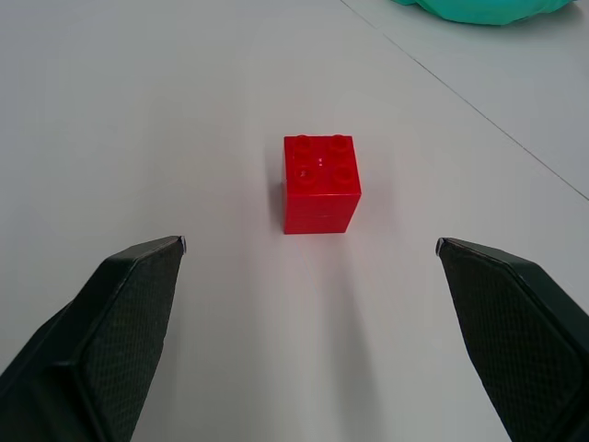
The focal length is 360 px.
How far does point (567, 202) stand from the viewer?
0.20 metres

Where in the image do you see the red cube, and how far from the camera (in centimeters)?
[320,184], 14.5 centimeters

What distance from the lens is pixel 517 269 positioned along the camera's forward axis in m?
0.07

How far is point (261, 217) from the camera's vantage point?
179mm

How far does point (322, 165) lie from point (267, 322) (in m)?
0.07

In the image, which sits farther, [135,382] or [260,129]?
[260,129]

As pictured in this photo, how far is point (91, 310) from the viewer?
0.06m

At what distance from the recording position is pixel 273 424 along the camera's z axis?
0.13 metres

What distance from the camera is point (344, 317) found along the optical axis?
0.512 feet

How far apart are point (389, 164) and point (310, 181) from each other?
0.245ft

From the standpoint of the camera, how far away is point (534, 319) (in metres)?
0.06

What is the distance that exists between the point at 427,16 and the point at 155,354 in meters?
0.31

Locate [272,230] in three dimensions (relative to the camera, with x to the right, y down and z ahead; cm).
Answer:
(-0.8, 0.6, 17.6)

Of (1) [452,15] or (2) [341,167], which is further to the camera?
(1) [452,15]

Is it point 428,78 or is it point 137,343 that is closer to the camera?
point 137,343

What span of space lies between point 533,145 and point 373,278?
143 mm

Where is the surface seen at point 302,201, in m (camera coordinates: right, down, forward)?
(0.005, -0.007, 0.146)

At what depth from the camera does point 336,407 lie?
0.14 m
